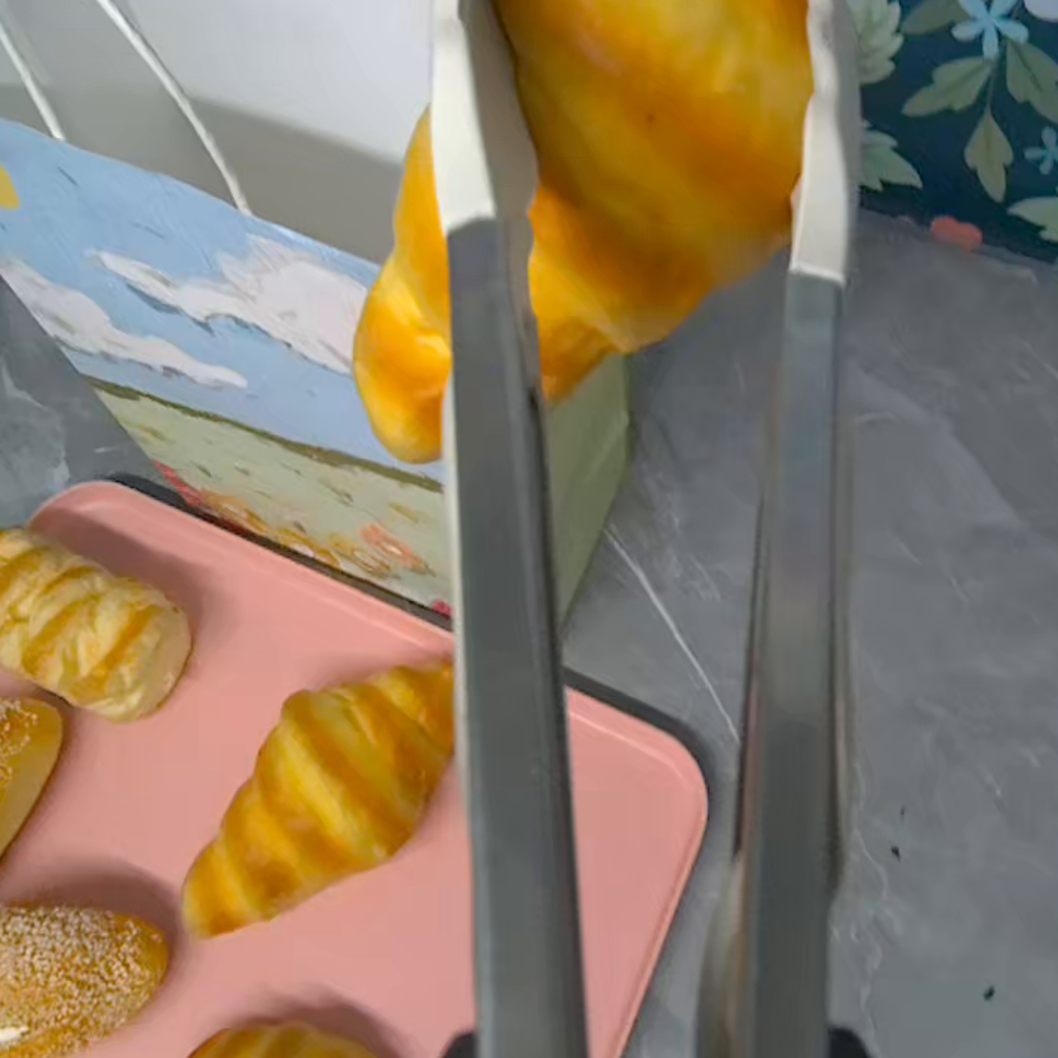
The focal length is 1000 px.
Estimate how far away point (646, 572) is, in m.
0.524
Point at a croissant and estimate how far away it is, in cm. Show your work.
Pixel: (327, 810)
Opposite edges: (257, 763), (401, 846)
Apparent size = √((401 − 257)² + (846 − 763)²) = 166 px
True size ≈ 7.1 cm
Distance = focal length × true size / apparent size = 1000 × 7.1 / 166 = 42.8 cm
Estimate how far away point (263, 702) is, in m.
0.491
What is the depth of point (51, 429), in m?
0.562
